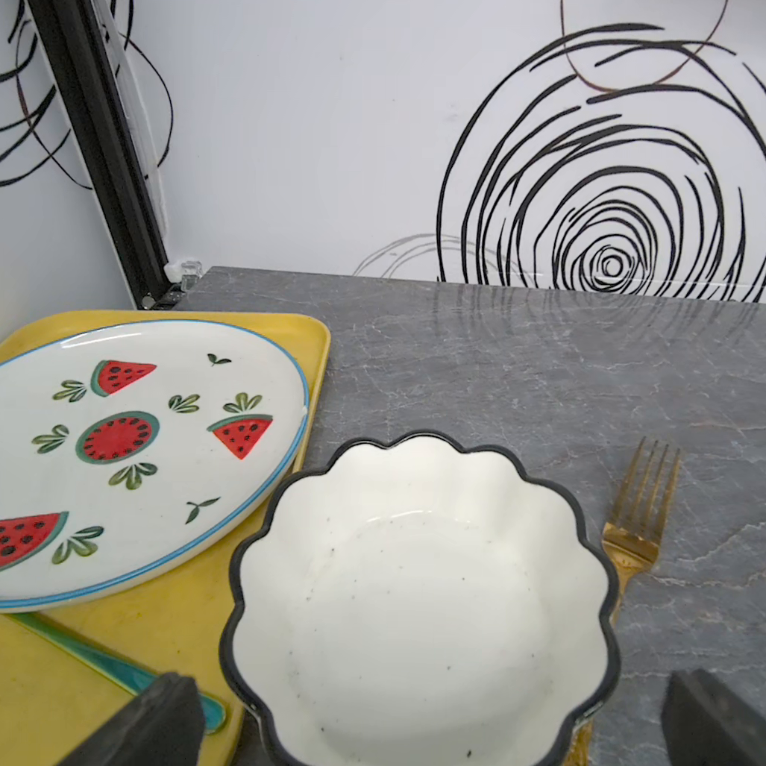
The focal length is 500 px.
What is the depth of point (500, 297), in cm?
44.6
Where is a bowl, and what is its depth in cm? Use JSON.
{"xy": [421, 647], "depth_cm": 20.0}
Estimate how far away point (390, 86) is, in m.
0.409
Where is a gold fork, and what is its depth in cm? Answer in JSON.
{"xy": [635, 523], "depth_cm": 25.8}
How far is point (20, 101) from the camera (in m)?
0.355
